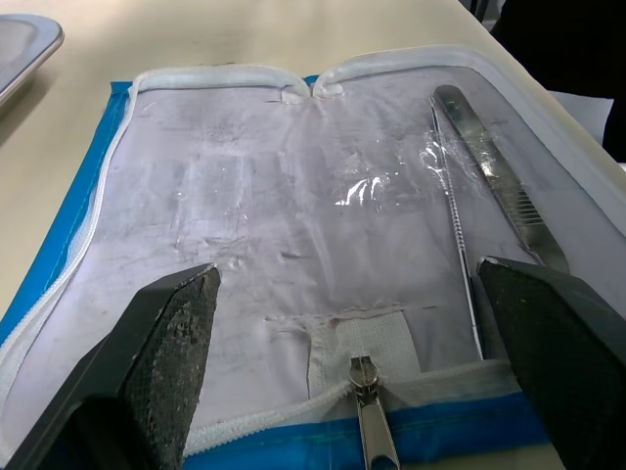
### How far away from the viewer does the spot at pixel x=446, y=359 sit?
3.6 inches.

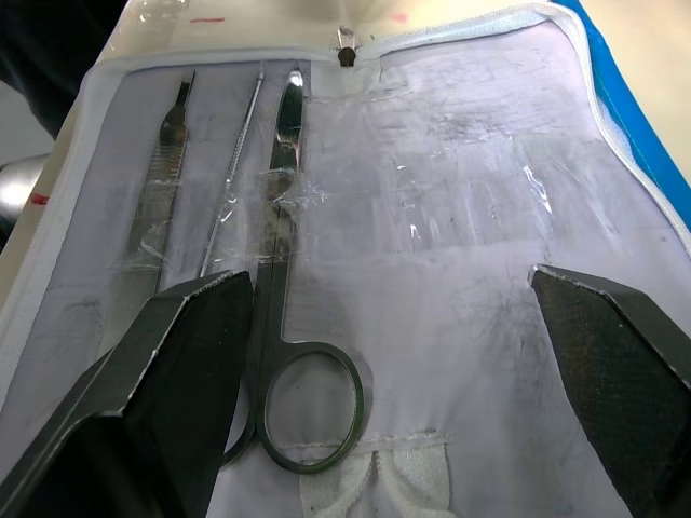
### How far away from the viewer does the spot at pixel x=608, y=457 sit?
3.0 inches.

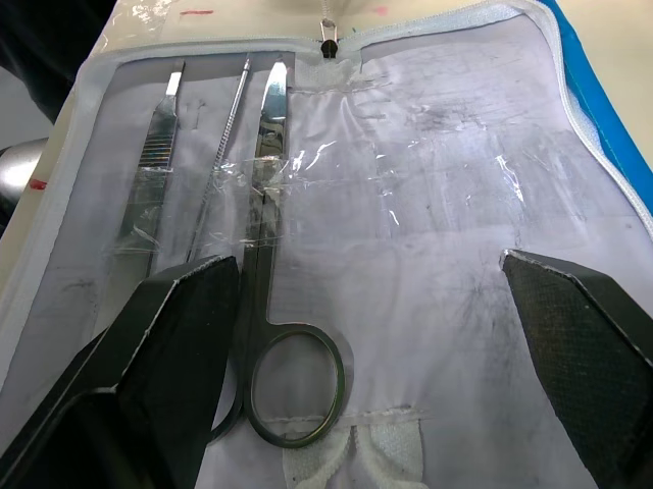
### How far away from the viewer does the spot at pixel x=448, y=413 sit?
3.3 inches.

